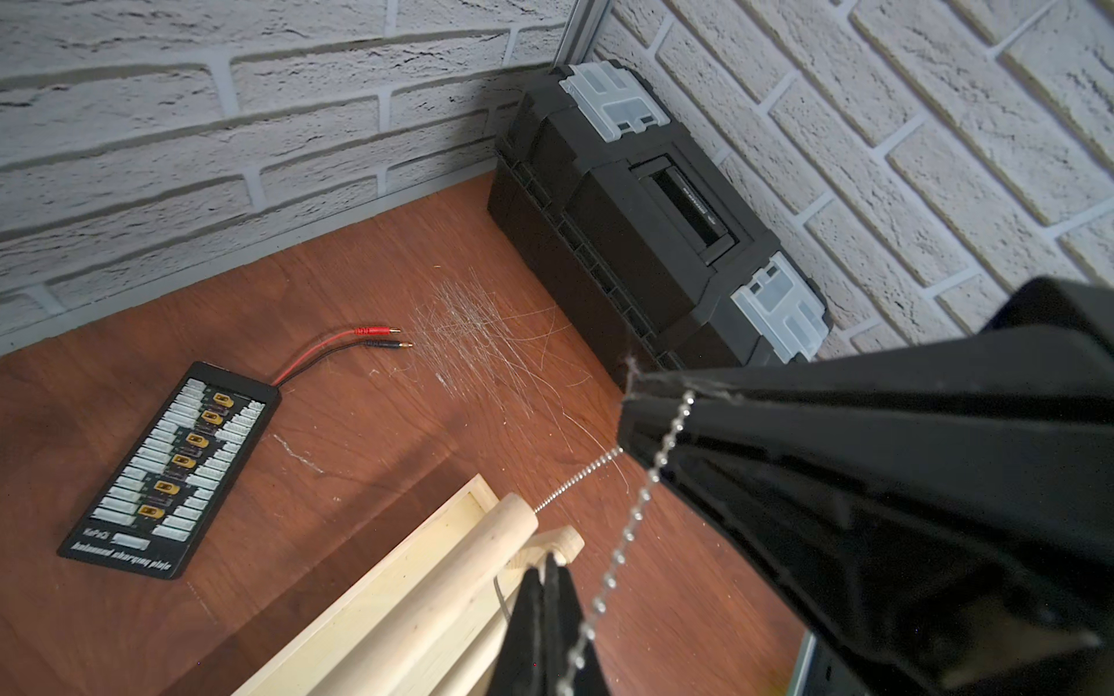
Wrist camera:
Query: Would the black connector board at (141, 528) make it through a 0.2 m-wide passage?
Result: Yes
